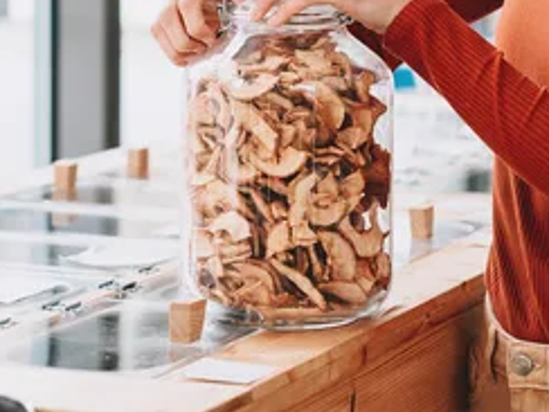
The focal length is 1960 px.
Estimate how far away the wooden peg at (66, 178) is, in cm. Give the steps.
Edges: (65, 160), (64, 200)
True size: about 5.3 cm
Size in the image = sqrt((65 - 64)^2 + (200 - 160)^2) = 40 px
Distance = focal length * true size / size in the image = 1960 * 5.3 / 40 = 259.7 cm
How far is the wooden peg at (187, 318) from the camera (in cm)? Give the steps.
Edges: (187, 298), (187, 344)
True size: about 4.1 cm
Size in the image = 344 - 298 = 46 px
Distance = focal length * true size / size in the image = 1960 * 4.1 / 46 = 174.7 cm
